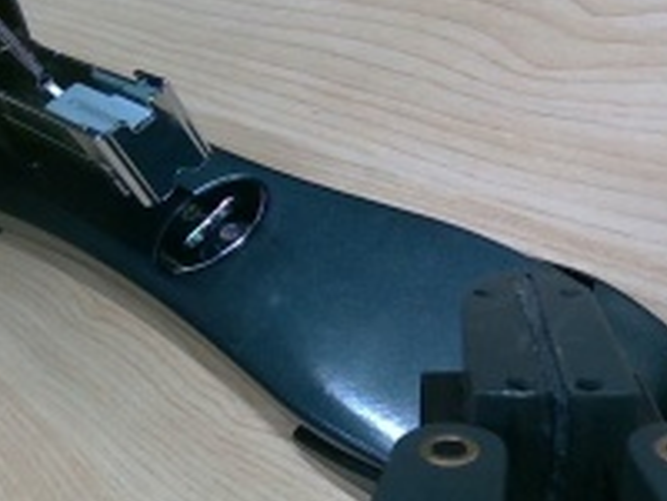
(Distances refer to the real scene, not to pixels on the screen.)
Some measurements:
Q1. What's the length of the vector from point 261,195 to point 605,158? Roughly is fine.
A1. 8 cm

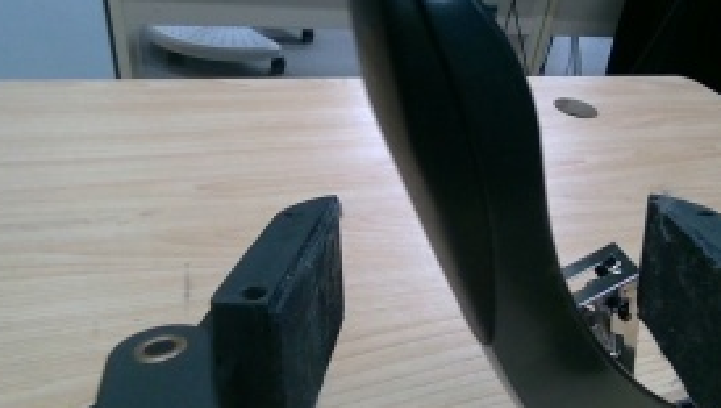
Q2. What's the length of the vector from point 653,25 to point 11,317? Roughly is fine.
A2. 159 cm

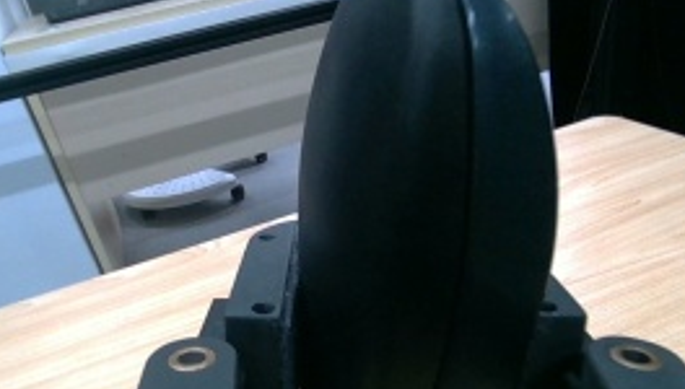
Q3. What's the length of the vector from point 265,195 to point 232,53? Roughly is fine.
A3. 67 cm

